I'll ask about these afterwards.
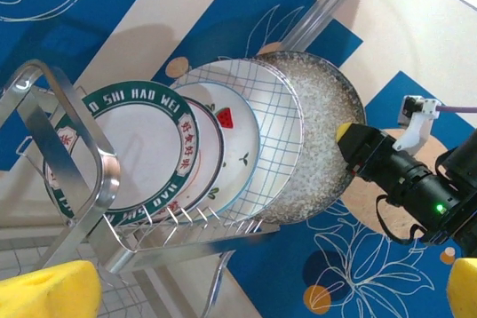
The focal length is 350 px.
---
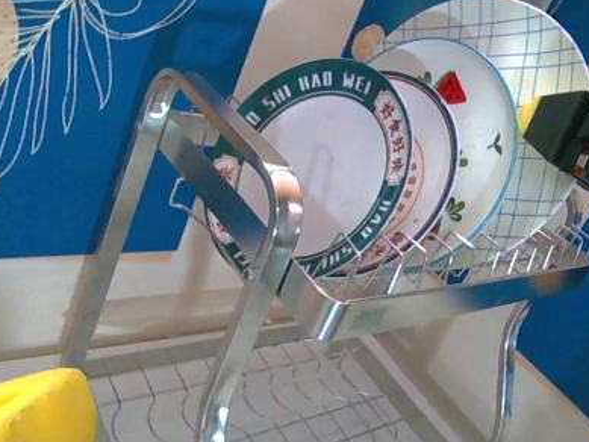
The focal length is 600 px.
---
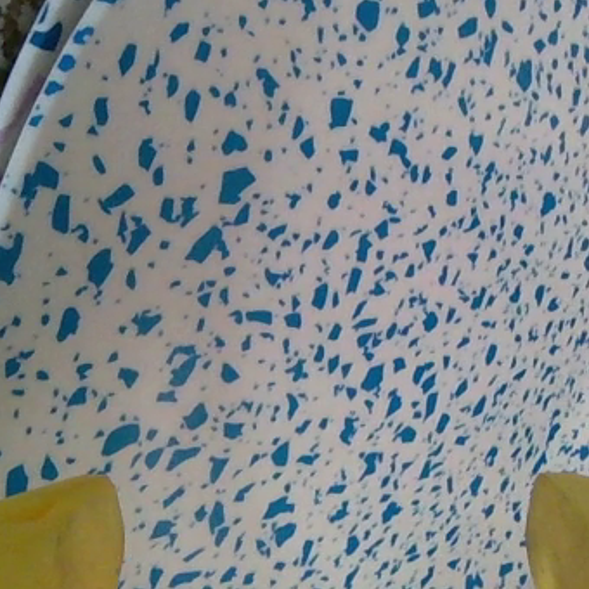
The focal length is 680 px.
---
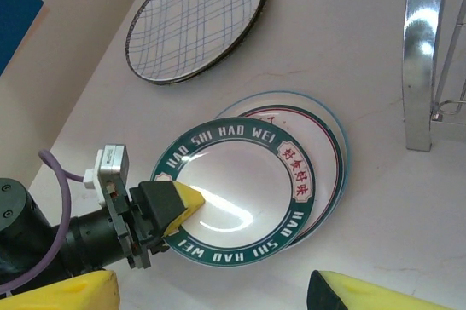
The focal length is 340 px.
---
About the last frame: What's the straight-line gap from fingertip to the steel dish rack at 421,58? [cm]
22.1 centimeters

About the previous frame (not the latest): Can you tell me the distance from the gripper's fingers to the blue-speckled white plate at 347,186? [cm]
7.0 centimeters

